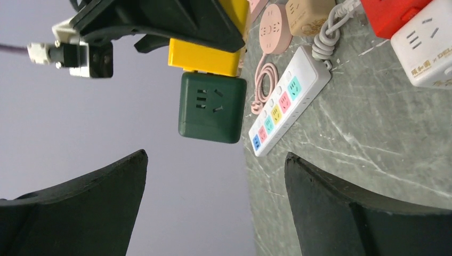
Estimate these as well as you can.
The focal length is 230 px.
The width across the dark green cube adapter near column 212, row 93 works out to 2 in.
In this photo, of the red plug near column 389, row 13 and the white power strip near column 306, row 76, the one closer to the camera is the red plug.
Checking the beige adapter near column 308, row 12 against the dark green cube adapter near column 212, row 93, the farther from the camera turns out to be the beige adapter.
